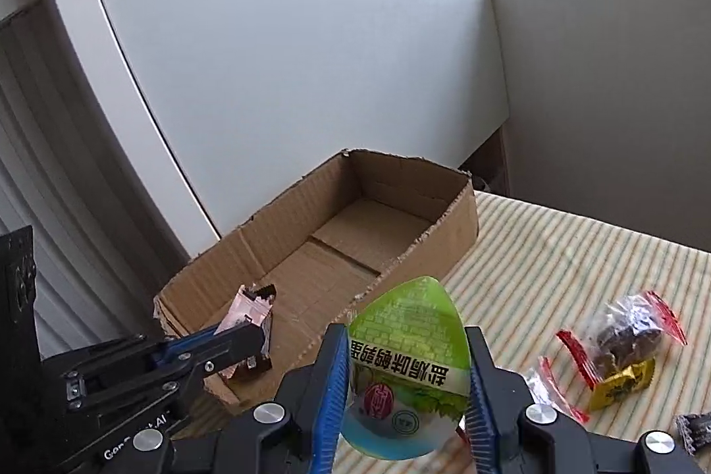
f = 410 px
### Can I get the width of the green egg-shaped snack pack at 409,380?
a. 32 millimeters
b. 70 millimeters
a

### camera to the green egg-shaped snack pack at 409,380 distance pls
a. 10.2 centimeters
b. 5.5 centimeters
a

